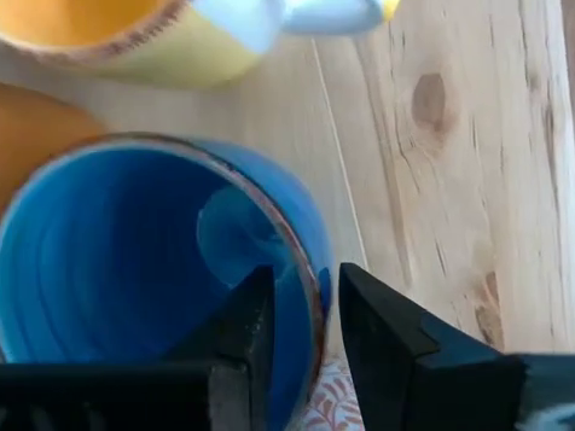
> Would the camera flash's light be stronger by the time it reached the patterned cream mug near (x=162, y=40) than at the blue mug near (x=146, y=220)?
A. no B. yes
B.
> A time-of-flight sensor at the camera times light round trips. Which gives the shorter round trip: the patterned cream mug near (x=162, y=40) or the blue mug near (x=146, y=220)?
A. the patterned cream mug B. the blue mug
A.
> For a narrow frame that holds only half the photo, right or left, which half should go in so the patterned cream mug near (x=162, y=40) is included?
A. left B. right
A.
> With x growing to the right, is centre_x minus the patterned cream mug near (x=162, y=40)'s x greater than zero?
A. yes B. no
A.
